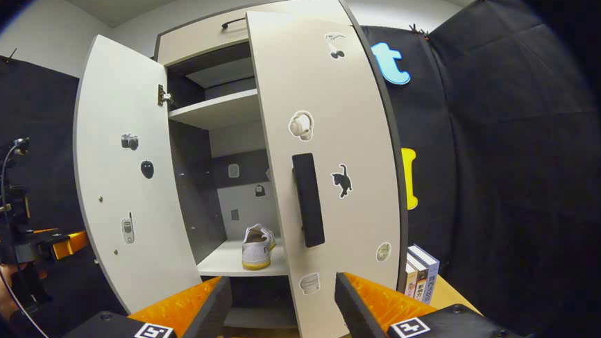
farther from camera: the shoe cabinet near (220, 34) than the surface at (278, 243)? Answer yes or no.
No
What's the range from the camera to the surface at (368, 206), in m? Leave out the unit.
0.426
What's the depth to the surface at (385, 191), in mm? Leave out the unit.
435
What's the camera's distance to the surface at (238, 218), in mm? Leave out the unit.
737
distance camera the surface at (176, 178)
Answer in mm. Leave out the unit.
484
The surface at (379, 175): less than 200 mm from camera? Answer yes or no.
No
